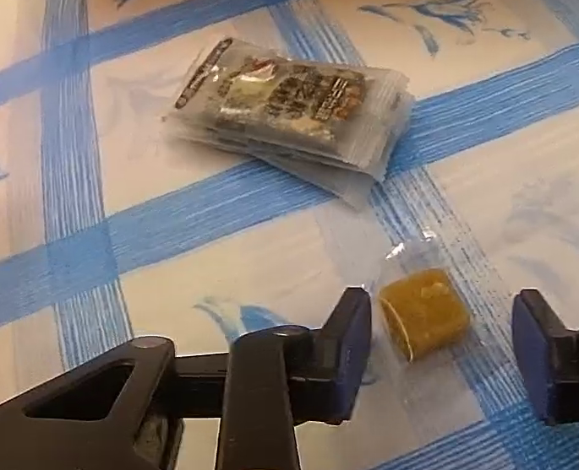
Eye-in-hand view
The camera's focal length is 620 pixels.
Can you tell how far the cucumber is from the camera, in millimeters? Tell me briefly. No cucumber in view, so I can't say.
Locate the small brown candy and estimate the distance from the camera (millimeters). column 423, row 316, 167 millimetres
